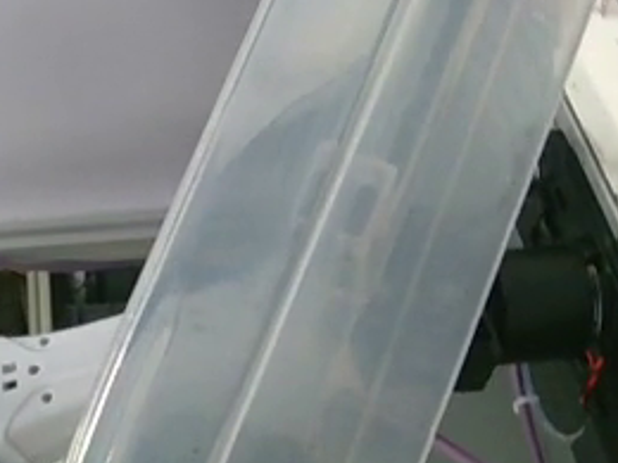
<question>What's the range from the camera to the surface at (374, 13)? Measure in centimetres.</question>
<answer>7.4</answer>
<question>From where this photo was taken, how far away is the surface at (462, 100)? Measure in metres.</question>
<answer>0.073</answer>
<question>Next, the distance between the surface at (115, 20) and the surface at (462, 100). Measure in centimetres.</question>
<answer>62.1</answer>
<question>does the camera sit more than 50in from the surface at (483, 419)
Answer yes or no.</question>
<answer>No</answer>
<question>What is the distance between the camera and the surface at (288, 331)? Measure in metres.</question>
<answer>0.068</answer>
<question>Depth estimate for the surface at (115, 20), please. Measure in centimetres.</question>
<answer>66.1</answer>
